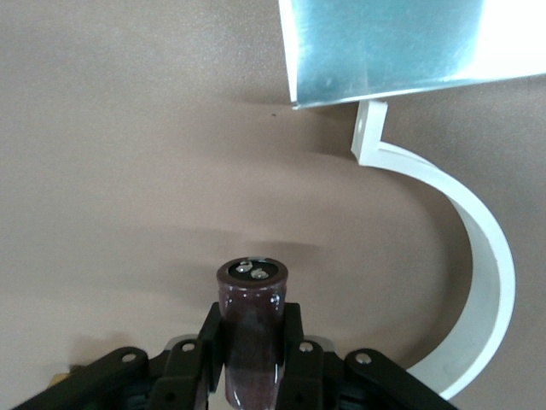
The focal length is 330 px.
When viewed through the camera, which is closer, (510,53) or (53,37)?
(510,53)

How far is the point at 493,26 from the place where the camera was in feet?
0.35

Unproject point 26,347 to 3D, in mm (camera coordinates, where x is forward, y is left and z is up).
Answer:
(212, 161, -89)

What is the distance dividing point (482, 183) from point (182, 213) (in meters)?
0.15

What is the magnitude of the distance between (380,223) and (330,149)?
0.05 metres

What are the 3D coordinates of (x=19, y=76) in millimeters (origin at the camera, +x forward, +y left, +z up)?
(156, 122, 63)

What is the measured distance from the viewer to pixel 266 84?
15.2cm

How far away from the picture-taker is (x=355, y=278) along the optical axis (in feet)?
0.60

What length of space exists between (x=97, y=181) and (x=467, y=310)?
213 millimetres

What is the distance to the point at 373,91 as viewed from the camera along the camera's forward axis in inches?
4.58

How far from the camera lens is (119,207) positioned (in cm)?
17.6

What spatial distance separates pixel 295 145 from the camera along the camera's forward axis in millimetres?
161

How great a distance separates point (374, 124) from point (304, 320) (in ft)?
0.39

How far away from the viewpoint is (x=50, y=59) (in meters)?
0.15

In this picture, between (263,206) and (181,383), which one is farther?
(263,206)

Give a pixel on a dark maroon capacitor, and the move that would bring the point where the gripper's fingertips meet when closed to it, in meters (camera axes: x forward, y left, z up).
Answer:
(251, 325), offset (-0.031, 0.000, 0.015)

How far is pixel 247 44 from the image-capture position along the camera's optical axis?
147 mm

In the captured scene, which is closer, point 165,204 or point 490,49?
point 490,49
